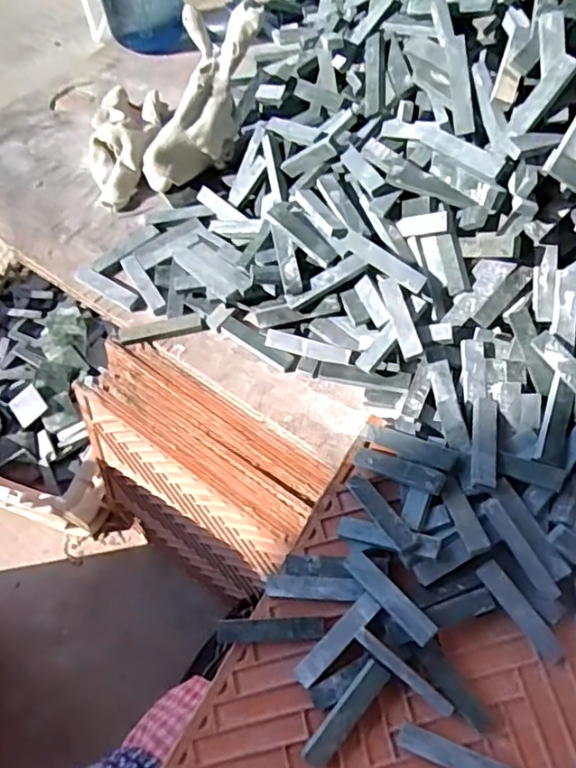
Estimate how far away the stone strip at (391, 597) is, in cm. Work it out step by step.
Edges: (348, 553), (431, 639)
Actual span ~ 6.8 cm
Apparent span = sqrt((431 - 348)**2 + (639 - 553)**2) = 120 px
Focal length ~ 600 px
Distance = focal length * actual span / apparent span = 600 * 6.8 / 120 = 34.0 cm
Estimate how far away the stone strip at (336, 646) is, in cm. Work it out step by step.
Edges: (374, 599), (298, 682)
Actual span ~ 6.5 cm
Apparent span = sqrt((374 - 298)**2 + (682 - 599)**2) = 113 px
Distance = focal length * actual span / apparent span = 600 * 6.5 / 113 = 34.5 cm
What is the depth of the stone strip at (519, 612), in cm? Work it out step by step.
Edges: (484, 563), (559, 661)
Actual span ~ 7.1 cm
Apparent span = sqrt((559 - 484)**2 + (661 - 563)**2) = 123 px
Distance = focal length * actual span / apparent span = 600 * 7.1 / 123 = 34.6 cm
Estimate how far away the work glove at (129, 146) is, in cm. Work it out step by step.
Edges: (154, 90), (104, 206)
Actual span ~ 11.6 cm
Apparent span = sqrt((154 - 104)**2 + (206 - 90)**2) = 126 px
Distance = focal length * actual span / apparent span = 600 * 11.6 / 126 = 55.2 cm
